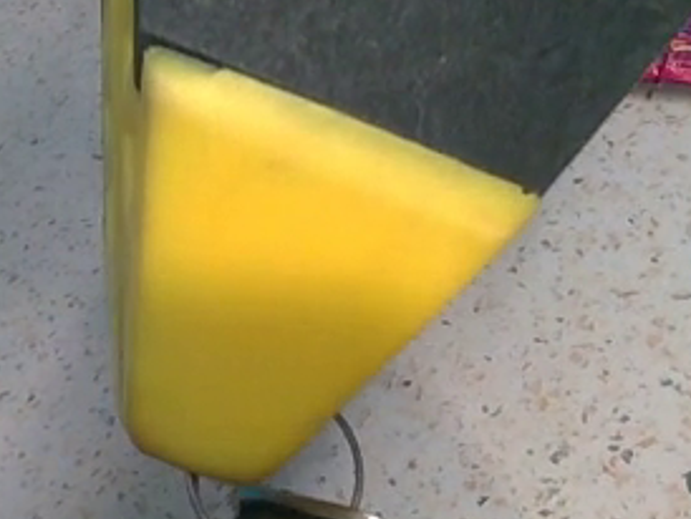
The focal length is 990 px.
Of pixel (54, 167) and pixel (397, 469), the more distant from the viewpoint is pixel (54, 167).
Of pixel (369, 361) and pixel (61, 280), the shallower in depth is pixel (369, 361).
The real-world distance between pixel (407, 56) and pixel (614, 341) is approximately 8 inches.
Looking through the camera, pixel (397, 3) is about 3 inches away.
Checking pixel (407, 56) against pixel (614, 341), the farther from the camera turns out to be pixel (614, 341).
